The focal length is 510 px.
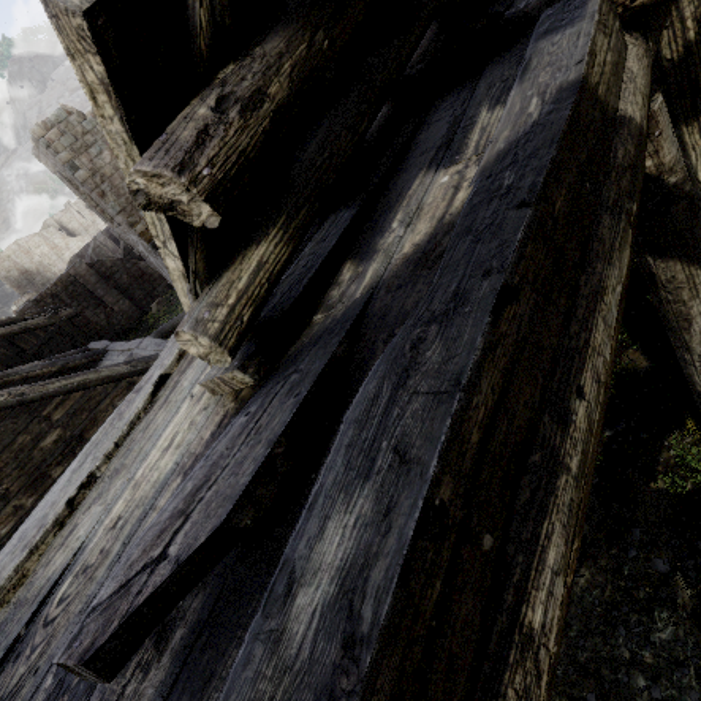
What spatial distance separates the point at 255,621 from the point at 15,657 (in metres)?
1.69

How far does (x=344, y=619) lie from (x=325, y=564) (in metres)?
0.16

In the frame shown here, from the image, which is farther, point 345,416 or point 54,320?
point 54,320

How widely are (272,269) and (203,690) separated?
1484 mm

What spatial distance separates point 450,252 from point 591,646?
699cm

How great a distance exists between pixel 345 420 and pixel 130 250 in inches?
2048

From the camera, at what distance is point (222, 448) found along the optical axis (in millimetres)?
1869

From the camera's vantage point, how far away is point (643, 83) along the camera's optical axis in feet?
9.26

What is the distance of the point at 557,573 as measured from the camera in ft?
4.56

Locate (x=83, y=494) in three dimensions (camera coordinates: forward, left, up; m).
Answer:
(2.97, 1.46, -0.81)

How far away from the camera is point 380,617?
1.03m

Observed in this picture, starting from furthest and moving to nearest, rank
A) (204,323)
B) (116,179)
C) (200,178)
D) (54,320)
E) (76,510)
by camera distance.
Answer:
(54,320)
(116,179)
(76,510)
(204,323)
(200,178)

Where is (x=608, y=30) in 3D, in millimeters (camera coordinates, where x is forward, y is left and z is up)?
(2557, -1341, 1649)

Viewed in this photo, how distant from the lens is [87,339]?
94.7 feet

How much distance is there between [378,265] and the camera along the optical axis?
245cm

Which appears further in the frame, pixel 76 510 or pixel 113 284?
pixel 113 284

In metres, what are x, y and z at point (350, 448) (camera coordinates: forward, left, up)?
(1.43, -0.01, -0.28)

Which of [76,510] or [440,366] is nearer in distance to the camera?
[440,366]

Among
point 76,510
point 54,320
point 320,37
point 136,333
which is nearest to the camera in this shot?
point 320,37

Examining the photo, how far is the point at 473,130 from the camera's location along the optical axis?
2.73 meters

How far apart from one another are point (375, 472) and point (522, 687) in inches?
26.5

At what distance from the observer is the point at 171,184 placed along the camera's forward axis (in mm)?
1370

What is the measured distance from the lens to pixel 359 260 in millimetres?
2633
